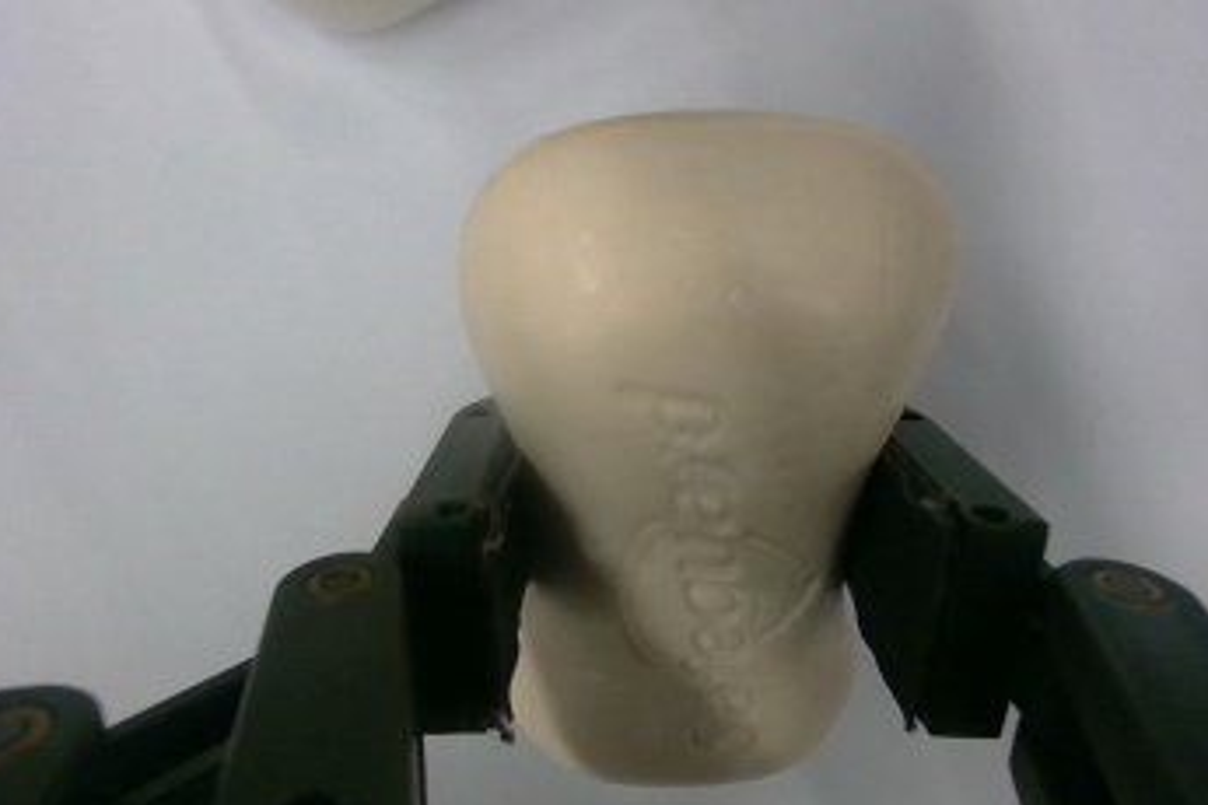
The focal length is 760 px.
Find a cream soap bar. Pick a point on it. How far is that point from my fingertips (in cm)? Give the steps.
Where the fingertips would meet: at (668, 463), depth ≈ 11.2 cm
Cream soap bar: at (709, 278), depth ≈ 6.1 cm
Forward = object depth - fingertip depth = 6.1 - 11.2 = -5.1 cm
Right of the fingertips ≈ -0.1 cm
Down from the fingertips ≈ -1.8 cm
Distance = √(forward² + right² + down²) = √((-5.1)² + (-0.1)² + (-1.8)²) = 5.4 cm
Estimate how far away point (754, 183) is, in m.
0.064
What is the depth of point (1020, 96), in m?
0.153
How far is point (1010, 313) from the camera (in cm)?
16.0
